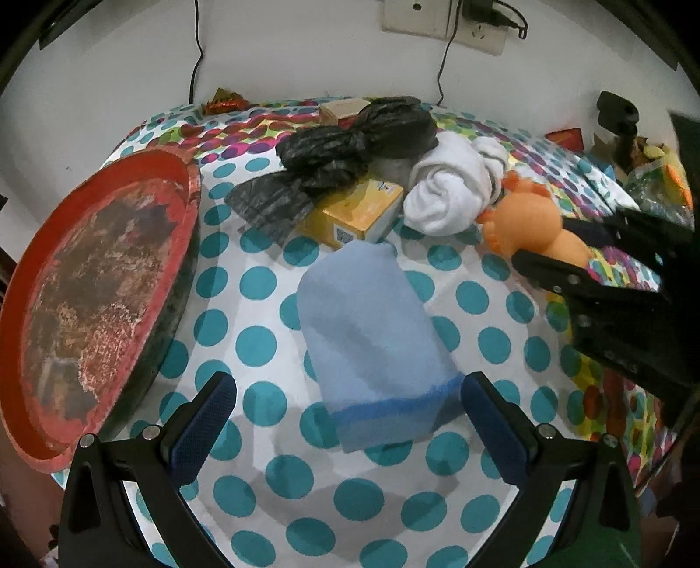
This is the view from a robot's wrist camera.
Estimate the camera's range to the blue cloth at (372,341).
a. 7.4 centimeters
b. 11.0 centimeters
b

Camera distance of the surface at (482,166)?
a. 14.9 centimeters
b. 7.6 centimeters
a

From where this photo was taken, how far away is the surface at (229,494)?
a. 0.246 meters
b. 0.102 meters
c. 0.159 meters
b

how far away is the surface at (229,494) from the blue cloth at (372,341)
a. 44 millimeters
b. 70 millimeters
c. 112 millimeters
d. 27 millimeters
c

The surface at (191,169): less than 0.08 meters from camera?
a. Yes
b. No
b

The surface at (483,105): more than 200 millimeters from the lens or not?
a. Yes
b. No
a

